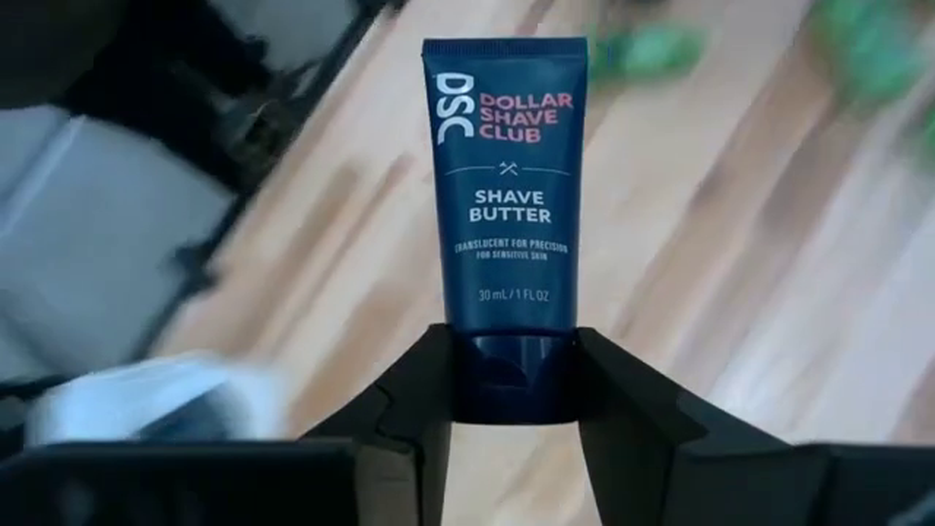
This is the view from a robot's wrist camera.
Q1. What does the dark navy tube measure across? Report lengths in cm. Roughly is fine.
A1. Around 3 cm, I'd say.

Q2. What's the span of the dark navy tube along its longest direction? Report lengths in cm. Roughly is fine.
A2. About 8 cm, I think.

